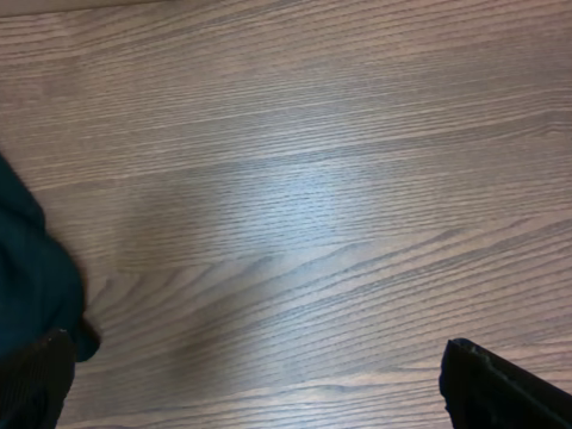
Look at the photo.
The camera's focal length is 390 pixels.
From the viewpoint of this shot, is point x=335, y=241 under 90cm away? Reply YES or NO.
YES
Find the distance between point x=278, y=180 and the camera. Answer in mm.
366mm
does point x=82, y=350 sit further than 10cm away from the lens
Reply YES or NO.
YES
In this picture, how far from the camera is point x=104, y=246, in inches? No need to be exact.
13in
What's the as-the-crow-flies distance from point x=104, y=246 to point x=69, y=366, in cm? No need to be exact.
27cm
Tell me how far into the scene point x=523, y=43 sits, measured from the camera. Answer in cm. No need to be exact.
41cm
